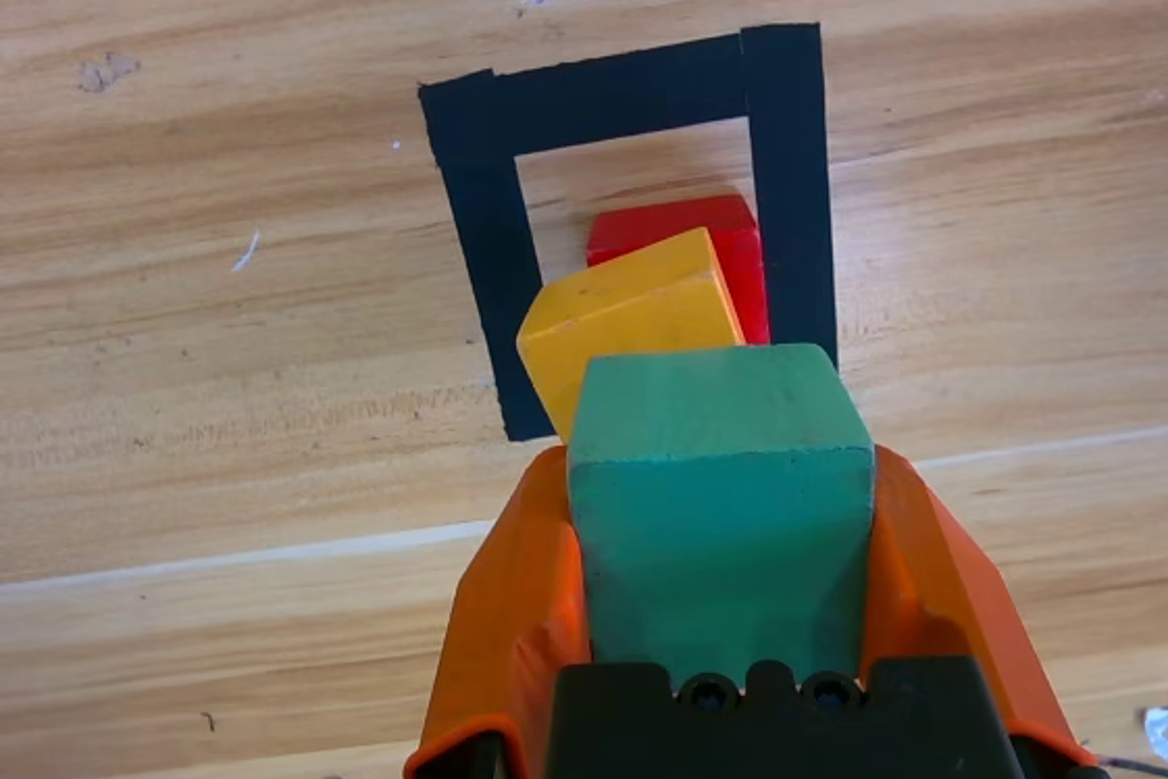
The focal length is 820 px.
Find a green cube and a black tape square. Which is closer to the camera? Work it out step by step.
Green cube: pixel (719, 494), depth ≈ 11.5 cm
Black tape square: pixel (475, 234), depth ≈ 22.5 cm
Depths: 11.5 < 22.5
Answer: green cube
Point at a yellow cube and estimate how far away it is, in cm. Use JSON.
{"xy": [627, 319], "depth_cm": 15.3}
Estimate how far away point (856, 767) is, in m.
0.070
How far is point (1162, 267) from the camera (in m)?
0.233
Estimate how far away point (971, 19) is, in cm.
20.3
